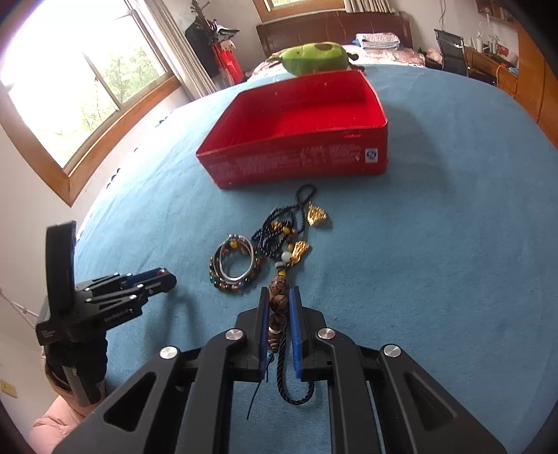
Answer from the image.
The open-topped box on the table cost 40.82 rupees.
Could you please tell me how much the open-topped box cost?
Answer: The open-topped box cost 40.82 rupees.
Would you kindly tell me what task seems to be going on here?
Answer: Picking up or sorting beaded jewellery
Could you estimate how far the open red tin at (296,139) is from the camera? Answer in a sentence.
Answer: The camera sees the open red tin at (296,139) at a depth of 216 mm.
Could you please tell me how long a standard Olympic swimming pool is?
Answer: A standard Olympic swimming pool is 50 metres long.
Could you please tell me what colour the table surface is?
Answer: The table surface is blue.
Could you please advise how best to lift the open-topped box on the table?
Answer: By its sides, keeping it level
